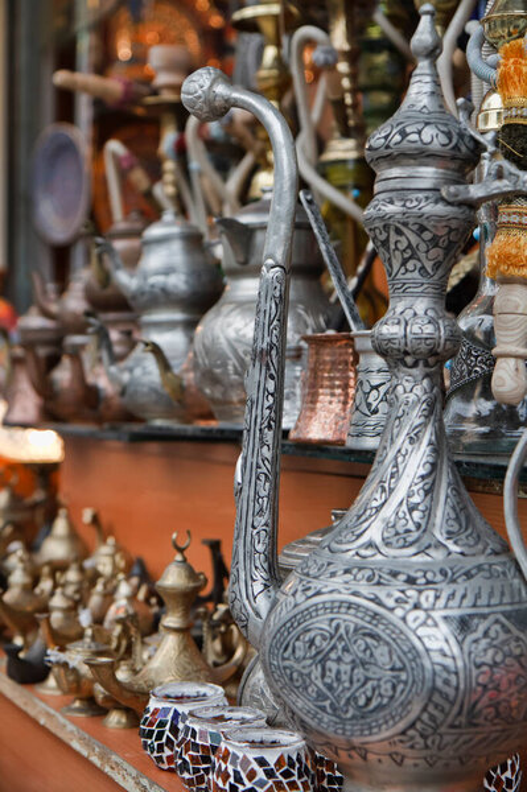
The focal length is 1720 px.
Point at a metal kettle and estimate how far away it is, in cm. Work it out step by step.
Location: (161, 316)
Edges: (145, 419), (177, 218)
Size in the image = sqrt((177 - 145)^2 + (419 - 218)^2) = 204 px
Actual size: about 21.7 cm
Distance = focal length * actual size / size in the image = 1720 * 21.7 / 204 = 183.0 cm
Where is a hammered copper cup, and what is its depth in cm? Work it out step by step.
Location: (326, 390)
Edges: (320, 442), (336, 333)
Size in the image = sqrt((336 - 320)^2 + (442 - 333)^2) = 110 px
Actual size: about 9.6 cm
Distance = focal length * actual size / size in the image = 1720 * 9.6 / 110 = 150.1 cm
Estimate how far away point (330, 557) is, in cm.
116.2
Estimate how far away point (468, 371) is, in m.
1.31
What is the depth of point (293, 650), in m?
1.15
